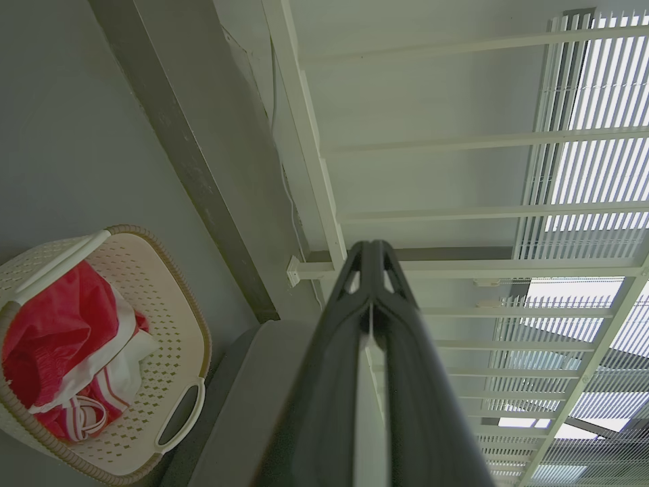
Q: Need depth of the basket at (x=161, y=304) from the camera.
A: Close to 50.9 cm.
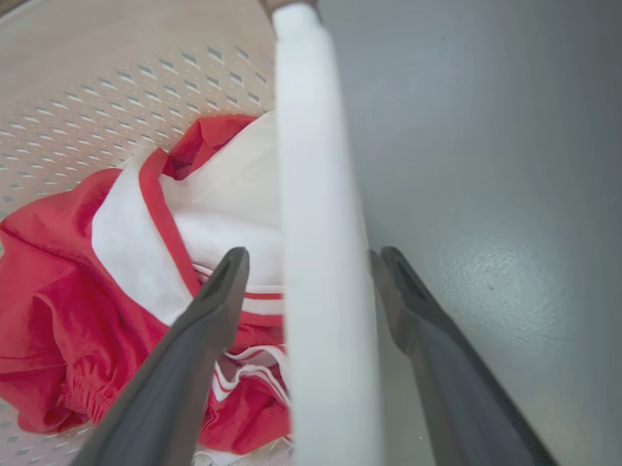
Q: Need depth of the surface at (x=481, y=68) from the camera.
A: Close to 20.0 cm.
